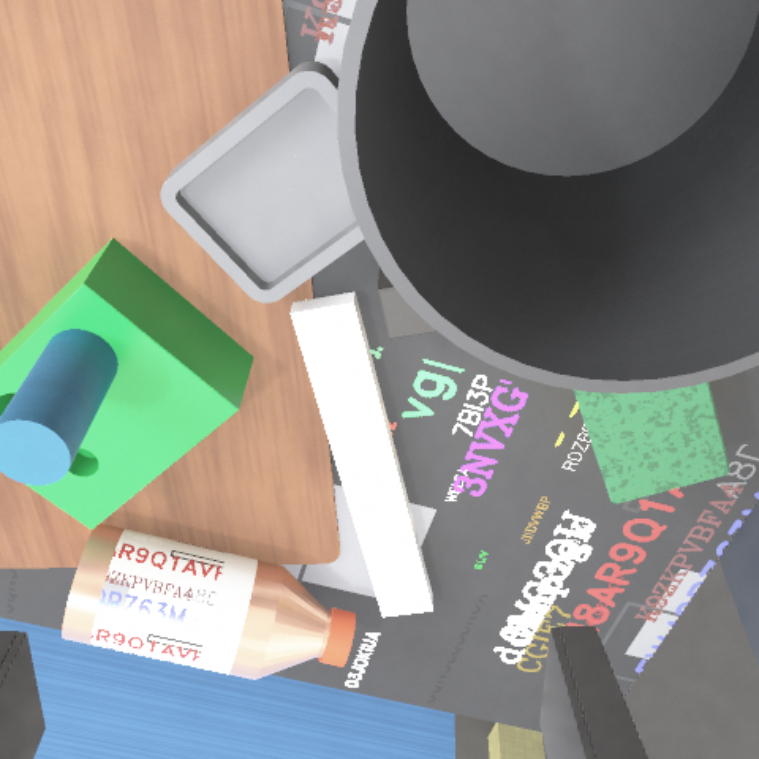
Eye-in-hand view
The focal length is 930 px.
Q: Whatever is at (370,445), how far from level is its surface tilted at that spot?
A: Approximately 0°.
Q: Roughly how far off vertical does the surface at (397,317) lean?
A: Approximately 90°.
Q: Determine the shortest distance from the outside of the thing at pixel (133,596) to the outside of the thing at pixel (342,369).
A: Approximately 16 millimetres.
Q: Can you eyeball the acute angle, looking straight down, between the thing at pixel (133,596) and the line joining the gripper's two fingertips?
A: Approximately 16°.
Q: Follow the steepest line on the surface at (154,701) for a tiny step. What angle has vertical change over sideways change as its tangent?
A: Approximately 90°.
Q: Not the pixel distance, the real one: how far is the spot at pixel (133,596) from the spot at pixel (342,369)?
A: Approximately 160 millimetres.
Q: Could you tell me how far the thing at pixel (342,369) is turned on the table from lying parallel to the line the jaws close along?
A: Approximately 77°.
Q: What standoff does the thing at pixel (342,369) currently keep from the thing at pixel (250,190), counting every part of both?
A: Approximately 10 millimetres.
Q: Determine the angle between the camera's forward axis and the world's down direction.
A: Approximately 34°.
